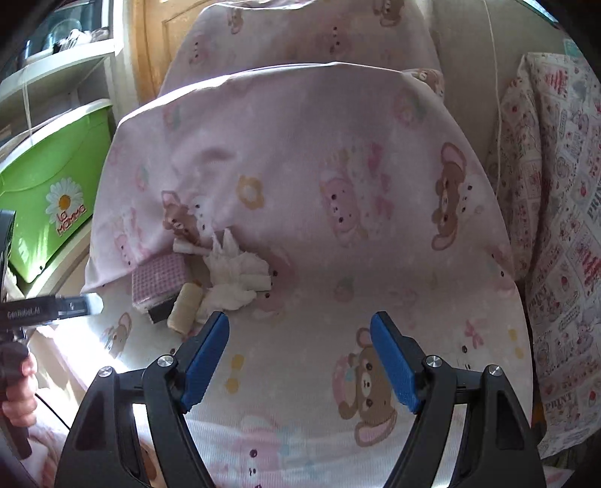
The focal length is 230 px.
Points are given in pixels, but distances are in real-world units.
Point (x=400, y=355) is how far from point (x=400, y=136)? The real-world distance between point (x=400, y=136) and point (x=400, y=355) is approximately 14.8 cm.
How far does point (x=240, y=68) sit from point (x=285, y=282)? The 3D distance between point (x=285, y=282) and point (x=240, y=68) comes to 33.2 cm.
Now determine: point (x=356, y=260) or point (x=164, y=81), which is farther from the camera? Given point (x=356, y=260) and point (x=164, y=81), the farther one from the lens is point (x=164, y=81).
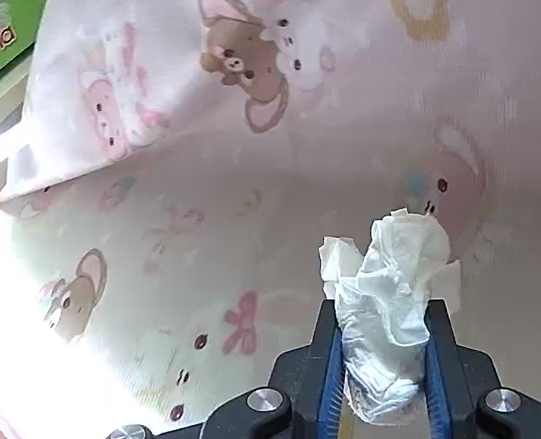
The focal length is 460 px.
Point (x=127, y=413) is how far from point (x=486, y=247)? The real-world distance between point (x=486, y=247) and point (x=127, y=413) is approximately 17.4 cm.
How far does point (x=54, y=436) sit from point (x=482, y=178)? The 3D distance between point (x=482, y=178) and point (x=54, y=436) comes to 23.8 cm.
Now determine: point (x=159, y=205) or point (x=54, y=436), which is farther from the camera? Given point (x=159, y=205) and point (x=54, y=436), the farther one from the lens is point (x=159, y=205).
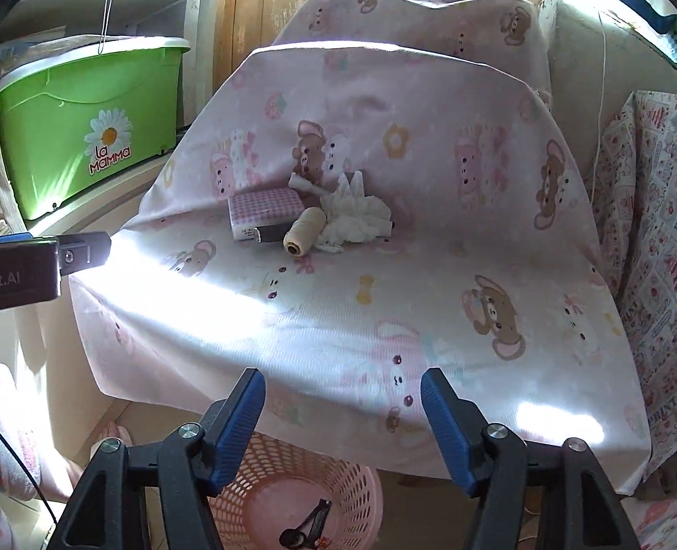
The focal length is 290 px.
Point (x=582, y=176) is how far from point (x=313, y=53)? The real-world distance between point (x=313, y=53) and point (x=582, y=176) is approximately 47.7 cm.
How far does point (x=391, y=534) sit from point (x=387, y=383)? The 3D distance between point (x=387, y=383) and point (x=391, y=534) comes to 43.7 cm.
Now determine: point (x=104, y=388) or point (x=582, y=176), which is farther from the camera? Given point (x=104, y=388) and point (x=582, y=176), the farther one from the lens is point (x=582, y=176).
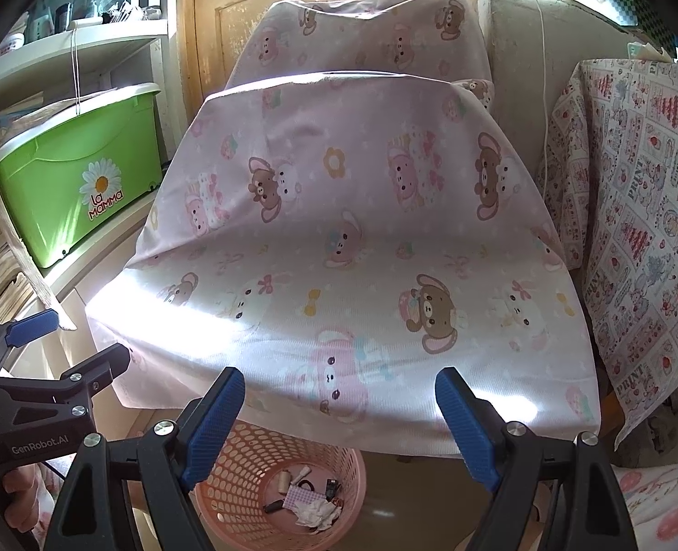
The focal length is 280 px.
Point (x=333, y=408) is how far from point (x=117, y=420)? The real-world distance between point (x=117, y=420) and point (x=333, y=408) is approximately 61.9 cm.
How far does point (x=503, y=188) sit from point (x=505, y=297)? The 3D distance between point (x=505, y=297) and point (x=503, y=188) comes to 13.2 cm.
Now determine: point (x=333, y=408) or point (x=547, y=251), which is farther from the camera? Given point (x=333, y=408) and point (x=547, y=251), the farther one from the lens is point (x=547, y=251).
